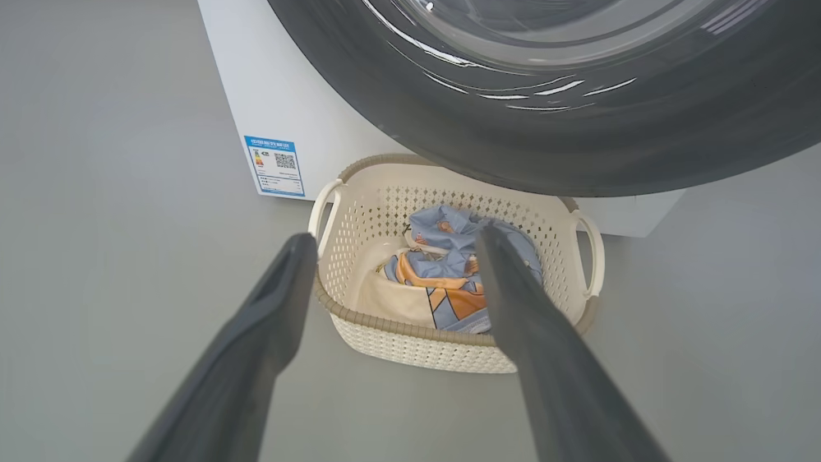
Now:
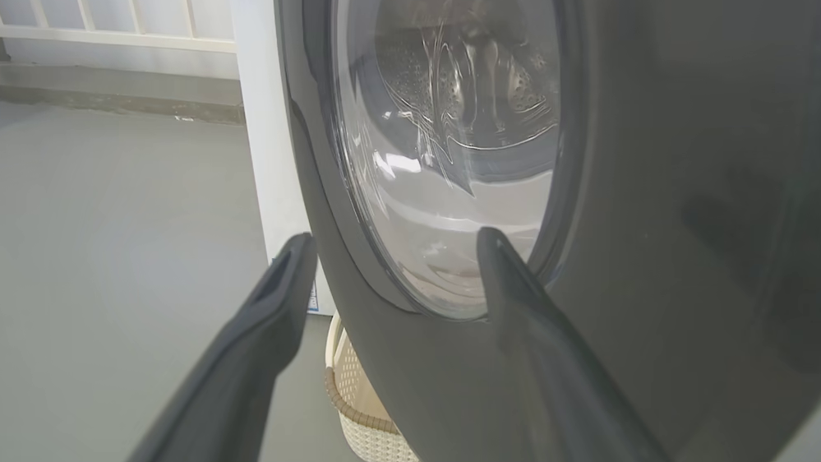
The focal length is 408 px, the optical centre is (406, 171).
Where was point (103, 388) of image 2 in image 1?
[76, 277]
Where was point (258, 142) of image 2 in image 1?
out of view
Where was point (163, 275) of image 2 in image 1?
[134, 158]
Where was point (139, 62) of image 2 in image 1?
out of view
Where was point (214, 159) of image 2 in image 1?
[186, 28]
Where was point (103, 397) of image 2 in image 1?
[75, 286]
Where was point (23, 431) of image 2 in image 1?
out of view
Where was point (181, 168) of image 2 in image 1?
[148, 39]
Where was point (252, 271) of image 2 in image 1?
[233, 153]
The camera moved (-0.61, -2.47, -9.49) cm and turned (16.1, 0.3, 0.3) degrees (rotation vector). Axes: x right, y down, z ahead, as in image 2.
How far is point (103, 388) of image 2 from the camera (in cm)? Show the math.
In image 1: (76, 277)
Lens distortion: too large to triangulate
Depth ≈ 52.7 cm
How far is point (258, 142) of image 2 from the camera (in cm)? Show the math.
In image 1: out of view, so can't triangulate
Depth ≈ 49.7 cm
